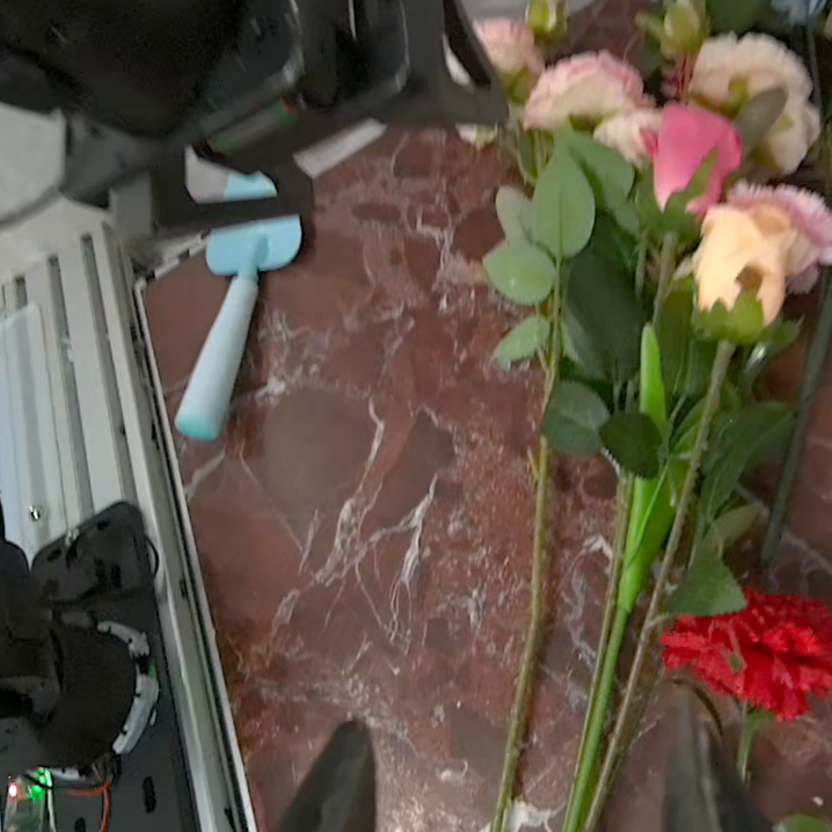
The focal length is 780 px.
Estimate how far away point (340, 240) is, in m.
0.521
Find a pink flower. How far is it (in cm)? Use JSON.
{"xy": [697, 137], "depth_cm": 37.9}
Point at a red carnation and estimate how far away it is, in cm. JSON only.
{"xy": [766, 654], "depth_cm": 30.3}
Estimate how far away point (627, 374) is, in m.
0.384
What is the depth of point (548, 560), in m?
0.392
